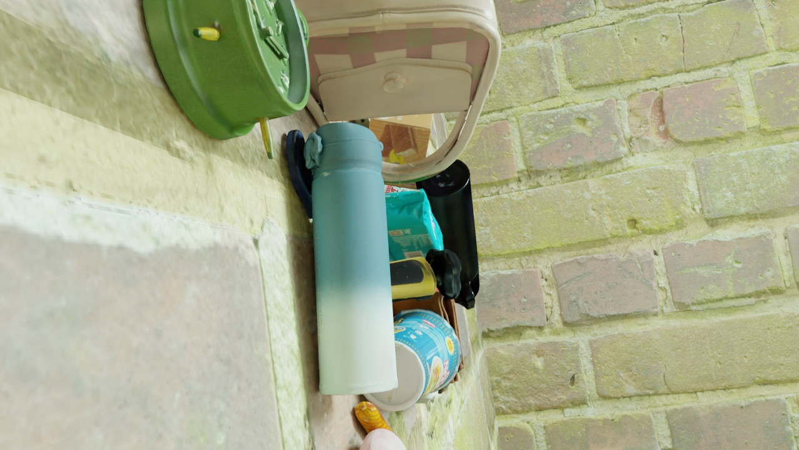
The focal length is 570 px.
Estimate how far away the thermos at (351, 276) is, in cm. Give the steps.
Edges: (343, 123), (358, 394)
Actual size across the line of sight ~ 22.5 cm
Size in the image = sqrt((358 - 343)**2 + (394 - 123)**2) = 271 px
Distance from the camera = focal length * actual size / size in the image = 570 * 22.5 / 271 = 47.3 cm
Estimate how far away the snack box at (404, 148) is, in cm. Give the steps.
Edges: (369, 128), (431, 128)
Actual size across the line of sight ~ 8.1 cm
Size in the image = 431 - 369 = 62 px
Distance from the camera = focal length * actual size / size in the image = 570 * 8.1 / 62 = 74.5 cm
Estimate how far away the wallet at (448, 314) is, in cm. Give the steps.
Edges: (392, 302), (458, 381)
Actual size across the line of sight ~ 12.7 cm
Size in the image = sqrt((458 - 392)**2 + (381 - 302)**2) = 103 px
Distance from the camera = focal length * actual size / size in the image = 570 * 12.7 / 103 = 70.3 cm
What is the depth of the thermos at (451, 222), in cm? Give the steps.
Edges: (429, 178), (472, 308)
Actual size across the line of sight ~ 18.6 cm
Size in the image = sqrt((472 - 429)**2 + (308 - 178)**2) = 137 px
Distance from the camera = focal length * actual size / size in the image = 570 * 18.6 / 137 = 77.4 cm
